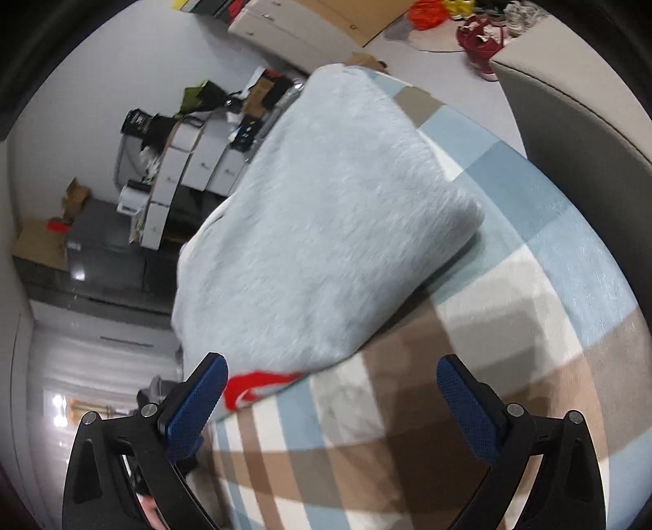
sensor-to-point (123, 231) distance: 1332 millimeters.
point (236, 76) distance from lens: 1022 millimeters.
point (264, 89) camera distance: 807 millimeters.
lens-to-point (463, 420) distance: 75 millimeters.
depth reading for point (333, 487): 166 millimeters.
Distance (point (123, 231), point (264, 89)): 1425 millimeters.
